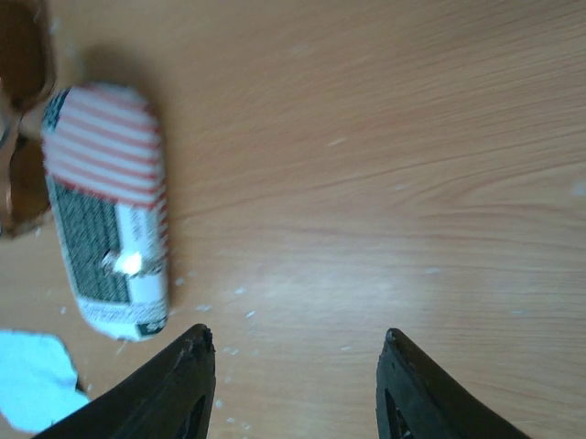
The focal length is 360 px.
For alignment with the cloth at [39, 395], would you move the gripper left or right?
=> left
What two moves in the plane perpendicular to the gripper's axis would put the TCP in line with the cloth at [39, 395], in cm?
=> left by 25.6, down by 24.8
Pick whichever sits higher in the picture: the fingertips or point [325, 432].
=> the fingertips
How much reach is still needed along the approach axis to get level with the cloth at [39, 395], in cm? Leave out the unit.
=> 15.7
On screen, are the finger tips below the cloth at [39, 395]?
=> no
